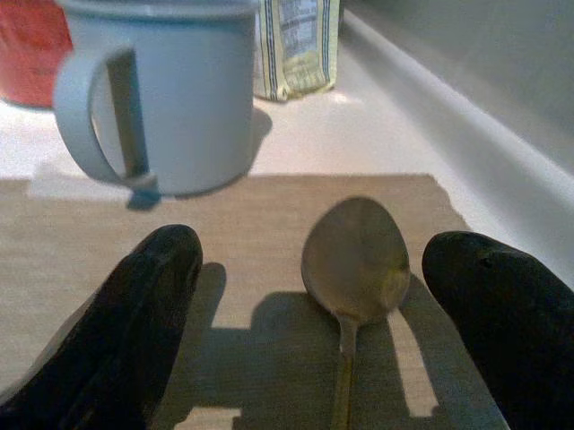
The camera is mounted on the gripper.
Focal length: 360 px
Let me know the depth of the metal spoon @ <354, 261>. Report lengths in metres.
Around 0.146 m.
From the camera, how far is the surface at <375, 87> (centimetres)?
Roughly 30.6 cm from the viewpoint.
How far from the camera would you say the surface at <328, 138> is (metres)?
It's 0.237 m away.
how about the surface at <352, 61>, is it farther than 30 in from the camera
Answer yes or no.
No.
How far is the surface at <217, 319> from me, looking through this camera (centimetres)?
Approximately 12.3 cm.
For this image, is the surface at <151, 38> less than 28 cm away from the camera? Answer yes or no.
Yes.
